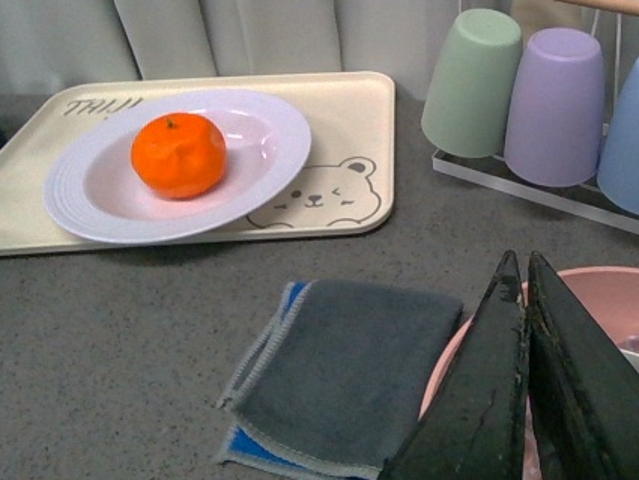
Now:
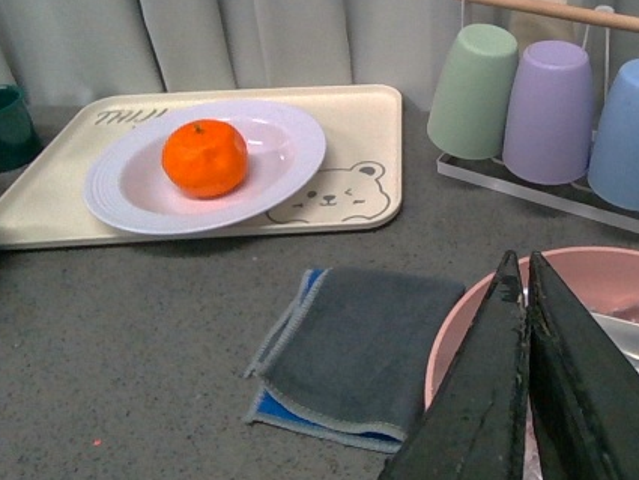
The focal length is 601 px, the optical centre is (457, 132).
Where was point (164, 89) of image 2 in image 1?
[139, 76]
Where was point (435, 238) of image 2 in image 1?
[430, 244]
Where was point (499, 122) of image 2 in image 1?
[501, 118]
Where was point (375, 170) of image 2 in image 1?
[365, 167]
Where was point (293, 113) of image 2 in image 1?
[277, 104]
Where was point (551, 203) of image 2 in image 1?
[556, 205]
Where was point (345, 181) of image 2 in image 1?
[332, 179]
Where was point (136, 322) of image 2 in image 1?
[98, 342]
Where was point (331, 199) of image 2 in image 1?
[317, 199]
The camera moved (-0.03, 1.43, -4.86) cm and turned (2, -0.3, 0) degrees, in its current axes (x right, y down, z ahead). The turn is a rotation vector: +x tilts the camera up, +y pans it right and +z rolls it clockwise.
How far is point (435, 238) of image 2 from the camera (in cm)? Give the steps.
Match in image 1: (430, 244)
Lens distortion: small
With the camera's turn undone = (430, 244) rotated by (-2, 0.3, 0) degrees = (433, 266)
Parallax in y = 266 - 238 = 28 px
Pixels from centre = 266 - 132 = 134 px
Depth = (focal length * move down - pixels from centre * move ahead) / parallax = (601 * 1.43 - 134 * (-4.86)) / 28 = (859.43 - (-651.24)) / 28 = 1510.67 / 28 = 54.0 cm
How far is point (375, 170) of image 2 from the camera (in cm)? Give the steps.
Match in image 1: (365, 167)
Lens distortion: small
With the camera's turn undone = (365, 167) rotated by (-2, 0.3, 0) degrees = (368, 188)
Parallax in y = 188 - 170 = 18 px
Pixels from centre = 188 - 132 = 56 px
Depth = (focal length * move down - pixels from centre * move ahead) / parallax = (601 * 1.43 - 56 * (-4.86)) / 18 = (859.43 - (-272.16)) / 18 = 1131.59 / 18 = 62.9 cm
